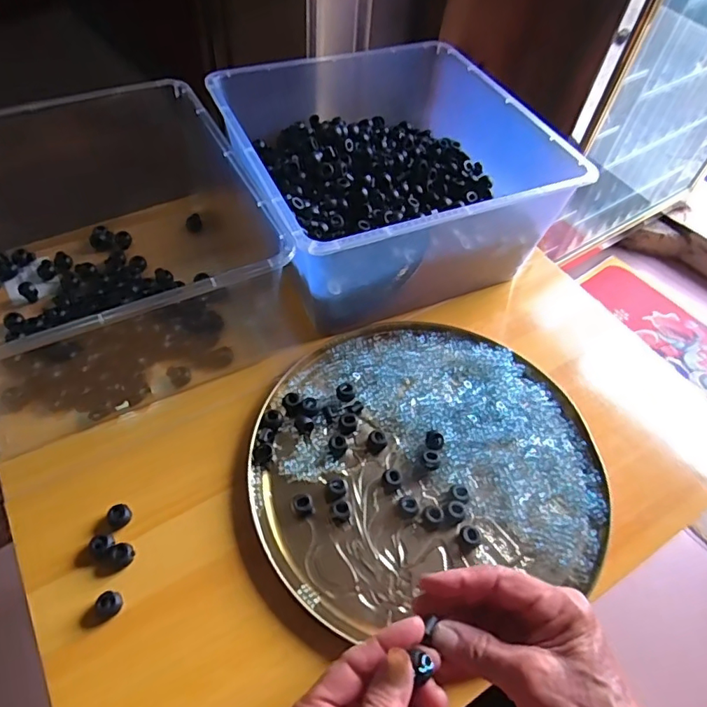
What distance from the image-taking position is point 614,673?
273 mm

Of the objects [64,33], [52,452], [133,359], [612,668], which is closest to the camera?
[612,668]

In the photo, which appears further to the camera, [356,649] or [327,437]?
[327,437]

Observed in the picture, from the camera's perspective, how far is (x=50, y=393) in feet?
1.50

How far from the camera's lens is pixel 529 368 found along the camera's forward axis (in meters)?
0.51

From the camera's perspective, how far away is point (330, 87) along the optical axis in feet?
2.13

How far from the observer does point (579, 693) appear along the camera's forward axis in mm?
265

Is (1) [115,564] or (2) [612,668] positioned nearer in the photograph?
(2) [612,668]

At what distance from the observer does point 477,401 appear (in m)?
0.47

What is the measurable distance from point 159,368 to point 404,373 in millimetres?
228

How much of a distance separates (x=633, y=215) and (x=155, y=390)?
4.124 ft

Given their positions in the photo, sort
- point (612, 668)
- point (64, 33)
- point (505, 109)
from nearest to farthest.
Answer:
point (612, 668) < point (505, 109) < point (64, 33)

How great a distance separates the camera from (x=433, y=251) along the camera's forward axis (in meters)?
0.49

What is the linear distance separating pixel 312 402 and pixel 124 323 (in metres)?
0.20

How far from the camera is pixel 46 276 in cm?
54.9

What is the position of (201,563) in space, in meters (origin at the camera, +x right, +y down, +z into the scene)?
(-0.116, 0.160, 0.397)

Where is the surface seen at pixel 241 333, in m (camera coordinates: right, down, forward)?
(-0.111, -0.020, 0.518)

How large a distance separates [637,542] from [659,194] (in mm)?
1183

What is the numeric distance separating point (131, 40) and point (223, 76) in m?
1.40

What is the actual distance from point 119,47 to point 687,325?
184.5 cm

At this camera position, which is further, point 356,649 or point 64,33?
point 64,33

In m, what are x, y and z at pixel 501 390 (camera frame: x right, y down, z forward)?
(0.138, 0.034, 0.484)

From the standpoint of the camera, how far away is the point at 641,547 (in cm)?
42.5
